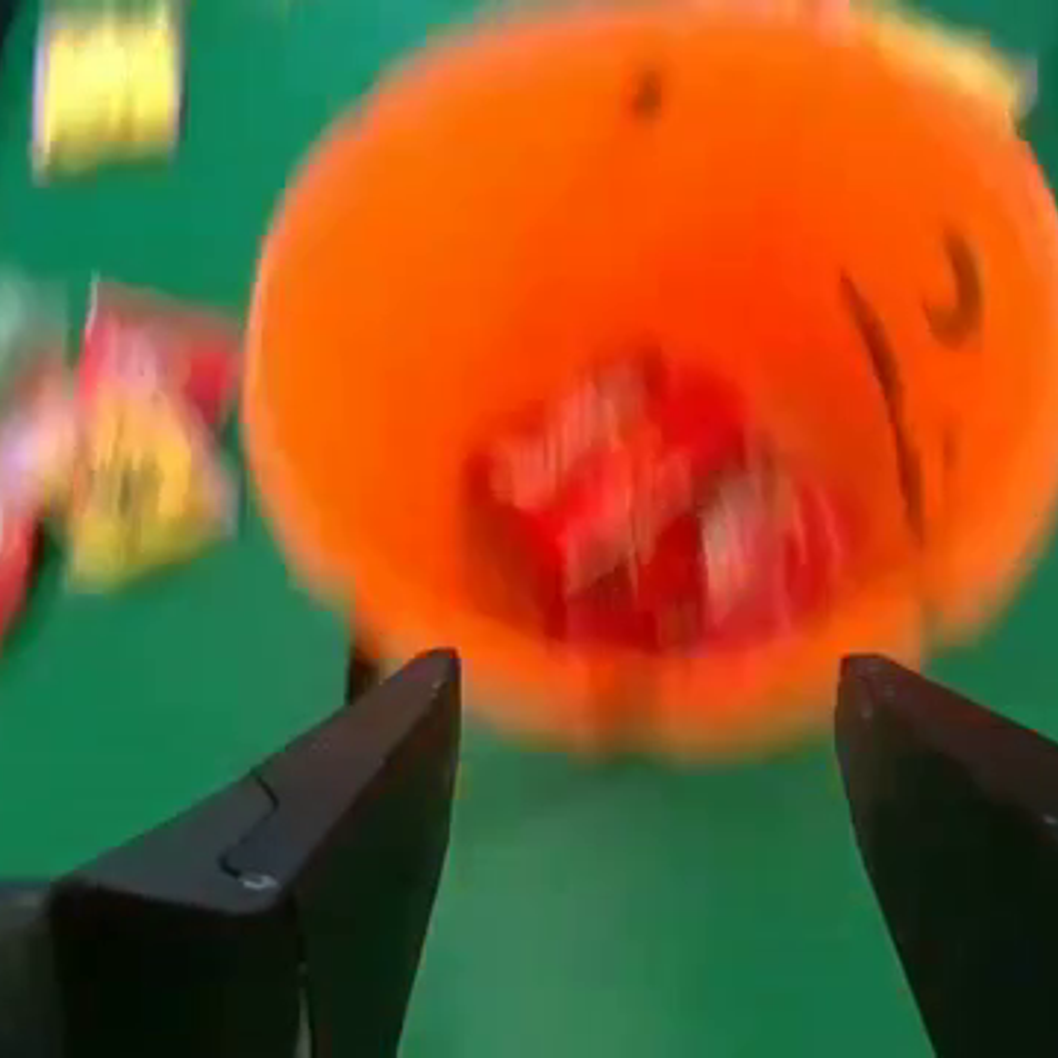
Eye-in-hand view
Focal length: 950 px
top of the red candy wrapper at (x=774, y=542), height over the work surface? ~0.8 in
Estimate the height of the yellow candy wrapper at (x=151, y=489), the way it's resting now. ~1.0 in
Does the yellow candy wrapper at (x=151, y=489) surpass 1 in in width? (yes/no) yes
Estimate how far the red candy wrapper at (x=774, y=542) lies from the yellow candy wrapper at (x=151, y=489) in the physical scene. ~8.6 in
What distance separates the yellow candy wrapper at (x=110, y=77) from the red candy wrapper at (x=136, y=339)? ~5.8 in
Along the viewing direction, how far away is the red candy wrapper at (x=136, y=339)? ~15.1 in
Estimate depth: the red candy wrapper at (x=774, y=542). ~11.9 in
